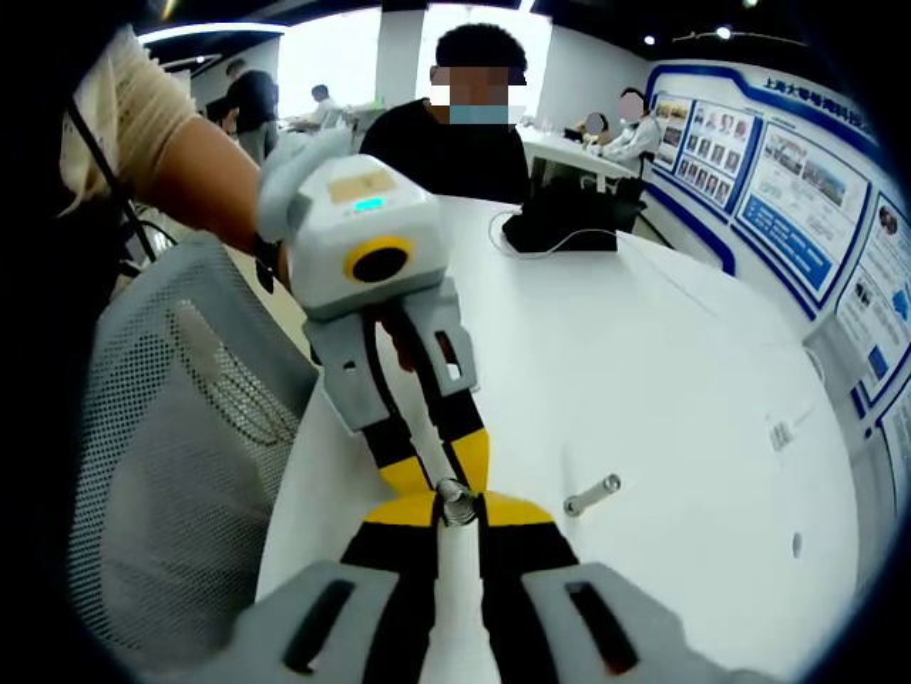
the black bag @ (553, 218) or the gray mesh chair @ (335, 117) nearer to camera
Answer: The black bag.
